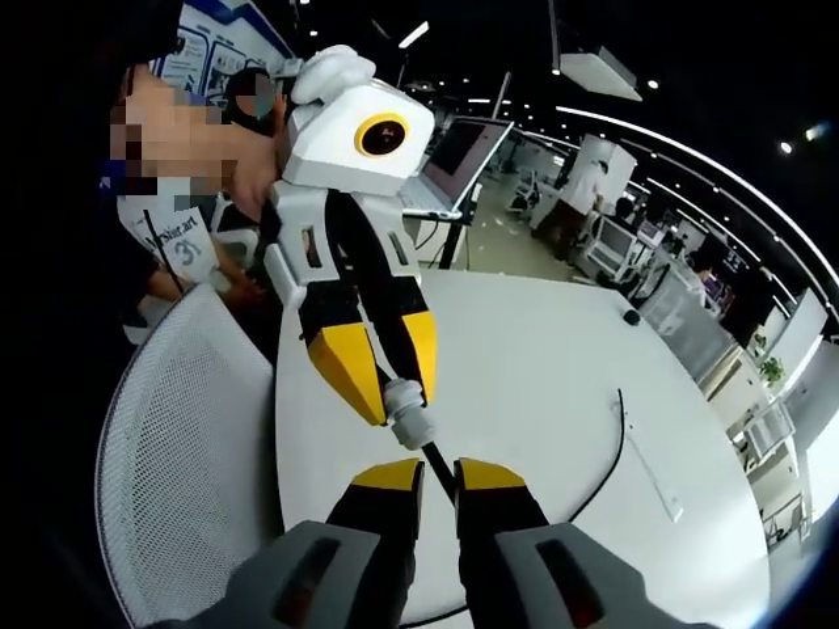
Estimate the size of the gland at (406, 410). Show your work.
Physical size ≈ 3.3 cm
Endpoints: (394, 379), (421, 447)
Size in pixels = √((421 - 394)² + (447 - 379)²) = 73 px
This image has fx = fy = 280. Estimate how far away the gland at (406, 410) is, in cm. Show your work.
Depth = focal length × physical size / size in pixels = 280 × 3.3 / 73 = 12.7 cm
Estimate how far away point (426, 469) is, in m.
0.303
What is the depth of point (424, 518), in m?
0.256
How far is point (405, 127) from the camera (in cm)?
10.7
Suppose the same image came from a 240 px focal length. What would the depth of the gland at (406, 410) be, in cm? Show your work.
Depth = focal length × physical size / size in pixels = 240 × 3.3 / 73 = 10.8 cm
